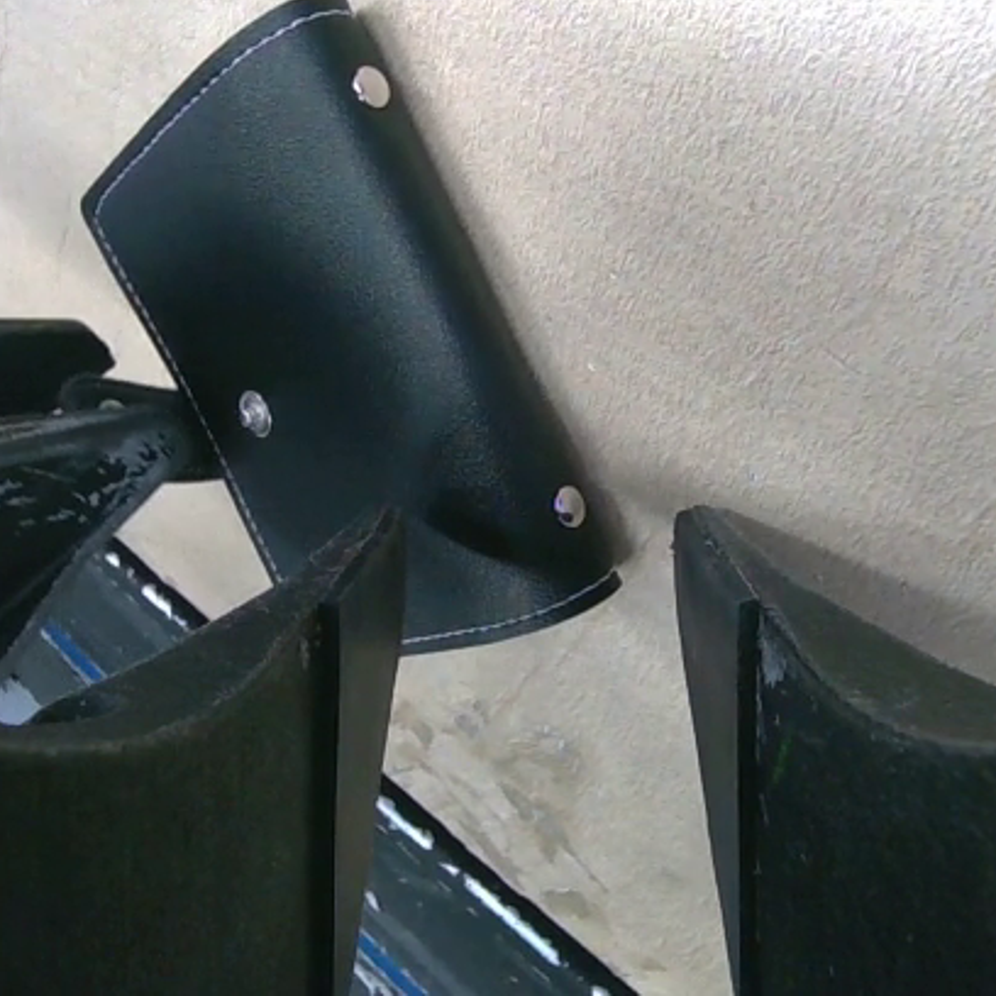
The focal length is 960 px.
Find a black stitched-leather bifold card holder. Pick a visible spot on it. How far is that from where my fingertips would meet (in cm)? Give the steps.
Where the fingertips would meet: pixel (538, 525), depth ≈ 15.0 cm
Black stitched-leather bifold card holder: pixel (277, 228), depth ≈ 15.7 cm
Ahead = object depth - fingertip depth = 15.7 - 15.0 = 0.7 cm
Right of the fingertips ≈ -4.3 cm
Down from the fingertips ≈ -4.8 cm
Total distance = √(ahead² + right² + down²) = √(0.7² + (-4.3)² + (-4.8)²) = 6.5 cm
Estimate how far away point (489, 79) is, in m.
0.145
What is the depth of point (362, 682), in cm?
11.1
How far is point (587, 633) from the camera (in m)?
0.177
